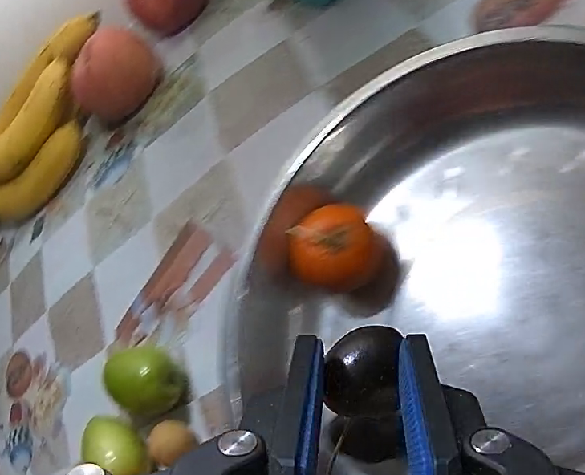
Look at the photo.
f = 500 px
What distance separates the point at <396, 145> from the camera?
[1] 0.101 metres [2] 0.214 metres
[2] 0.214 metres
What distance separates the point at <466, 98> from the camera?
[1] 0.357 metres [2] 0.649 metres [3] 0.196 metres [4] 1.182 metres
[3] 0.196 metres
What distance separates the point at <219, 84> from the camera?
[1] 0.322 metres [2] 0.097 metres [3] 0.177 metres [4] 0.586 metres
[1] 0.322 metres
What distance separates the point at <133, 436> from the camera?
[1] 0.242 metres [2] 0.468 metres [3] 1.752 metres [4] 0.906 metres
[1] 0.242 metres
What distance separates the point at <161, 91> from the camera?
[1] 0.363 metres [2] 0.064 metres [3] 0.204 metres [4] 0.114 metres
[1] 0.363 metres
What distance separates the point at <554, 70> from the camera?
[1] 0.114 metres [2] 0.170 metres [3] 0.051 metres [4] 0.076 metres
[2] 0.170 metres
